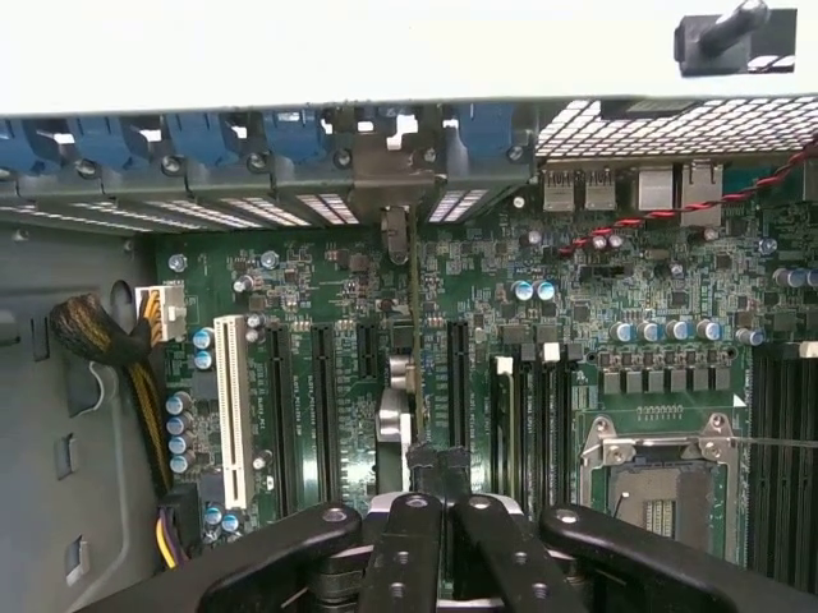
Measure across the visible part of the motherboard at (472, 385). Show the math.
True size ≈ 27.1 cm
Opposite edges: (168, 404), (752, 369)
Size in the image = √((752 − 168)² + (404 − 369)²) = 585 px
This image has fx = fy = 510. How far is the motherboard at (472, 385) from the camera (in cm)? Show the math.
Distance from the camera = focal length × true size / size in the image = 510 × 27.1 / 585 = 23.6 cm
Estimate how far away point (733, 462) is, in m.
0.237
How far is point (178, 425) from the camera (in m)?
0.226
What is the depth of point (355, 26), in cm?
7.7
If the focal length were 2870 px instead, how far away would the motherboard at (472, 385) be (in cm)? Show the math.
Distance from the camera = focal length × true size / size in the image = 2870 × 27.1 / 585 = 133.0 cm
